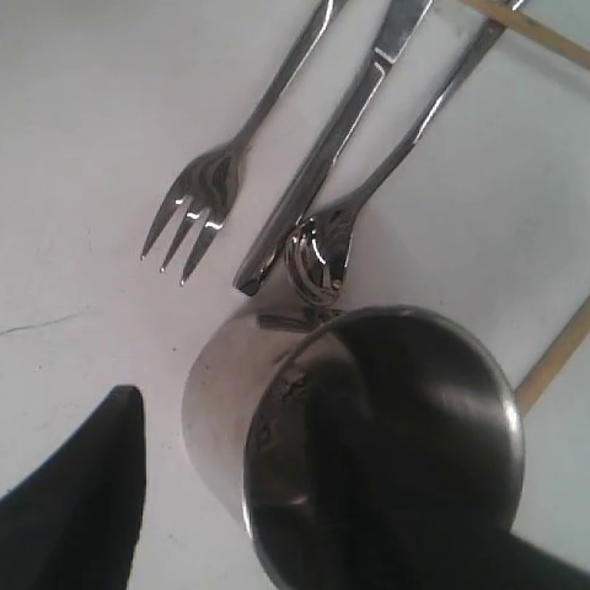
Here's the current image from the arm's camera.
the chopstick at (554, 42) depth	272mm
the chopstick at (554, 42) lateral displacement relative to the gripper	right by 148mm
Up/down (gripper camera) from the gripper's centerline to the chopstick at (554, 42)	up
